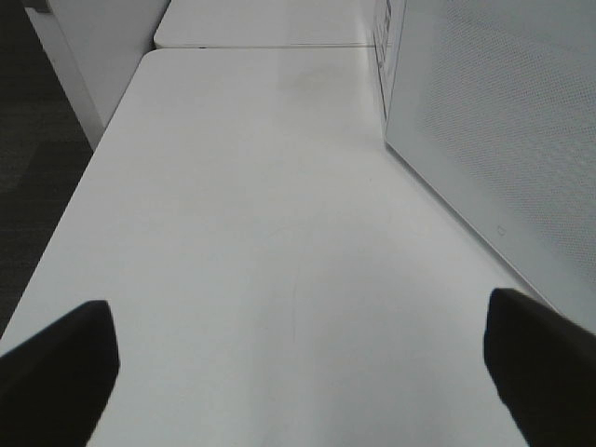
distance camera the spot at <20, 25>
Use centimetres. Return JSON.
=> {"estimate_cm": 232.4}
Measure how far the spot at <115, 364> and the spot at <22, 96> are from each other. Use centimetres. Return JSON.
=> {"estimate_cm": 214.6}
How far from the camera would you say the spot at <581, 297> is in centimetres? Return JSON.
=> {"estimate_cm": 35.2}
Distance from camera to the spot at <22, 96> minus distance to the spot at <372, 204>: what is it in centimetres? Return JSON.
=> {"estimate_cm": 142.7}
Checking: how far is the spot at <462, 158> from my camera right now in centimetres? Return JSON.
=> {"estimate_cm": 42.4}
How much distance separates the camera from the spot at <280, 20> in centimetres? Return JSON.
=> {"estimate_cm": 77.0}
